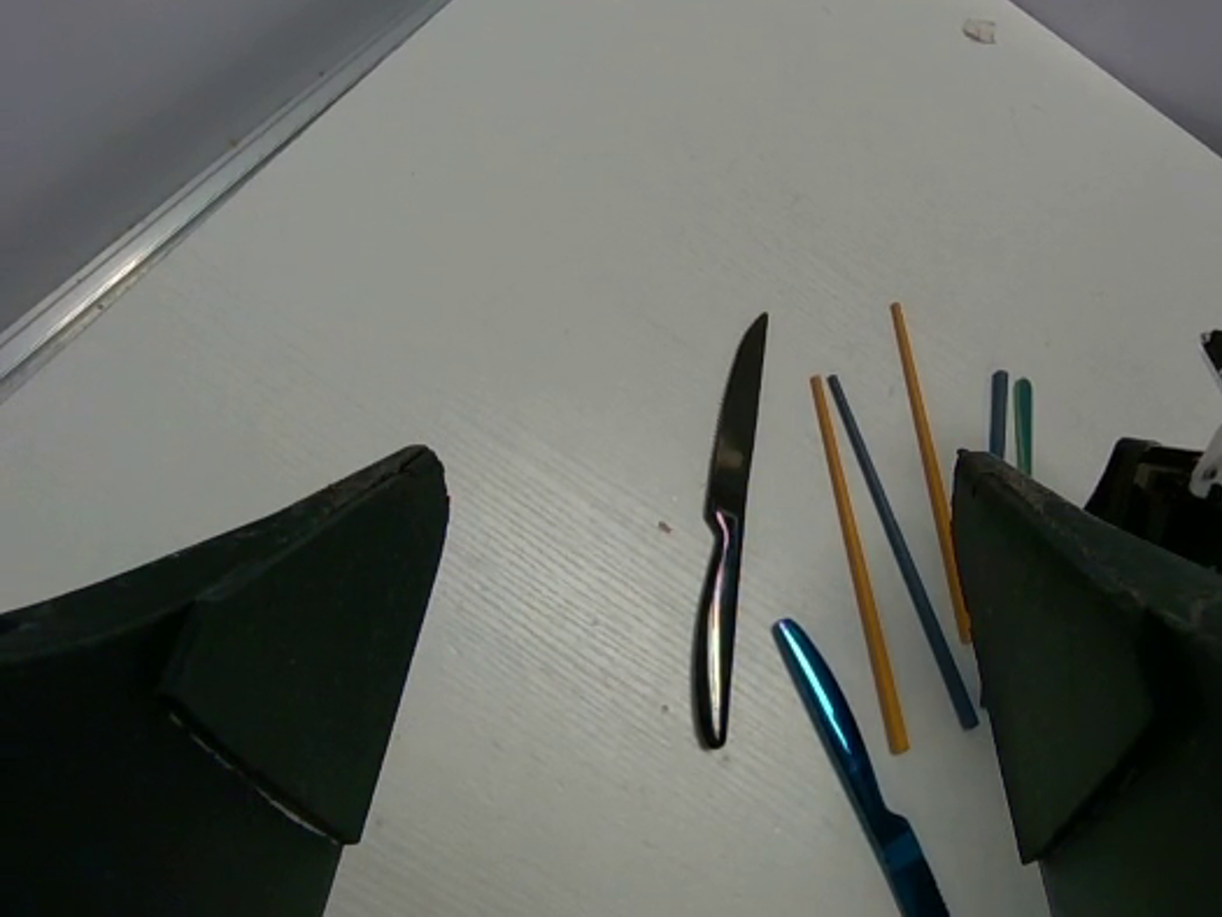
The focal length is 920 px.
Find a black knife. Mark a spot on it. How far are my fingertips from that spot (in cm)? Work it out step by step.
Where the fingertips would meet: pixel (694, 470), depth: about 14.9 cm
Black knife: pixel (732, 545), depth: about 43.2 cm
Forward = object depth - fingertip depth = 43.2 - 14.9 = 28.3 cm
Right of the fingertips: about 0.8 cm
Down from the fingertips: about 6.8 cm
Total distance = sqrt(forward^2 + right^2 + down^2) = sqrt(28.3^2 + 0.8^2 + 6.8^2) = 29.1 cm
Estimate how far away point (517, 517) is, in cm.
40.7
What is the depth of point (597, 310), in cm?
46.1
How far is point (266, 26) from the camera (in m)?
0.445
